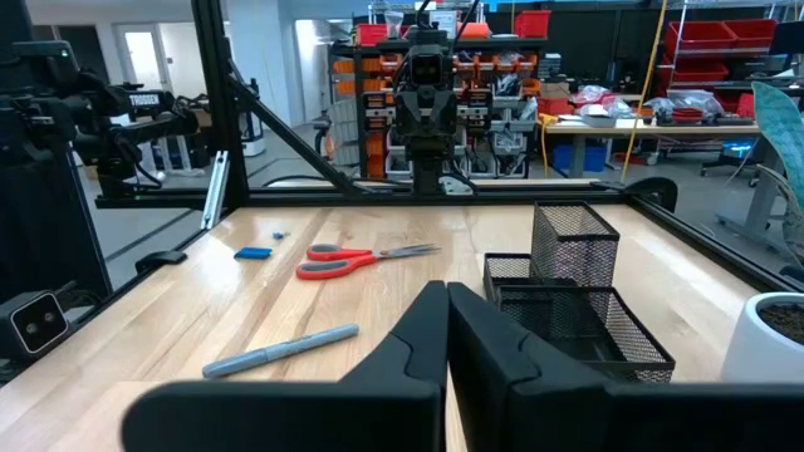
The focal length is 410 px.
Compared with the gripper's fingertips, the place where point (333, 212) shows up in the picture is higher.
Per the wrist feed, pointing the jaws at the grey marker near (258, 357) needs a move down.
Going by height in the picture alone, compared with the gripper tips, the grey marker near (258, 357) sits lower.
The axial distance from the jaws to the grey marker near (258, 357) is 7.5in.
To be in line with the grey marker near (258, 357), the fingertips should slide 5.4in left.
